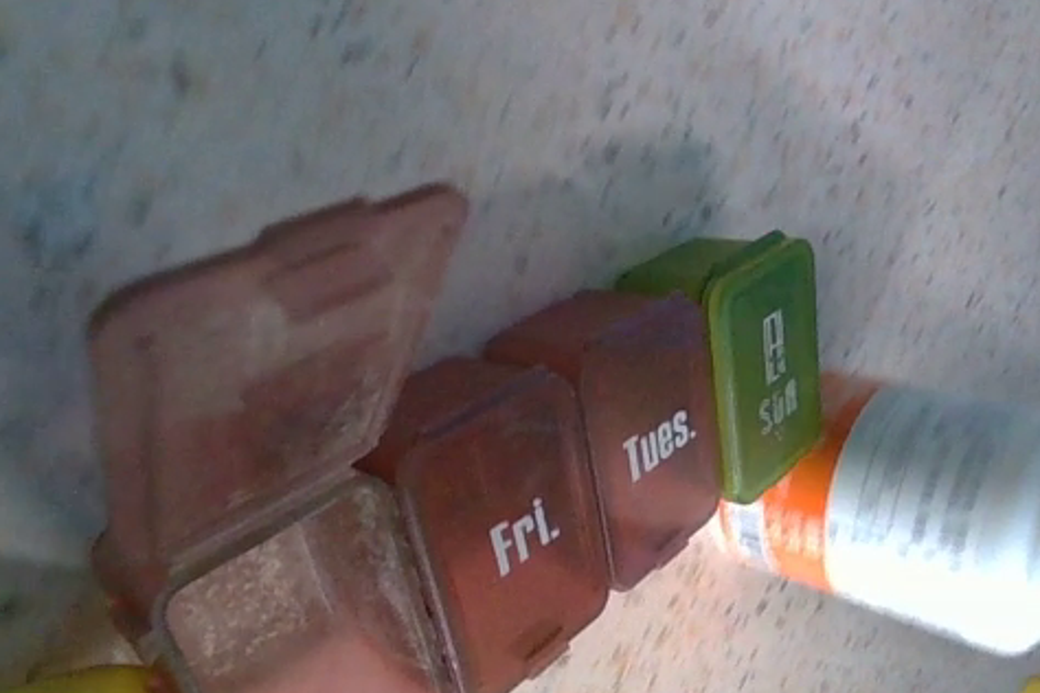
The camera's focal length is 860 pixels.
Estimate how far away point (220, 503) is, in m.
0.082
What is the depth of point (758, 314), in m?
0.135
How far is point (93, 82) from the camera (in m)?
0.085
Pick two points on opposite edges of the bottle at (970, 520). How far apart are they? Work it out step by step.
Actual size ≈ 4.3 cm
Endpoints: (943, 635), (1000, 401)
Apparent size = √((1000 − 943)² + (635 − 401)²) = 241 px
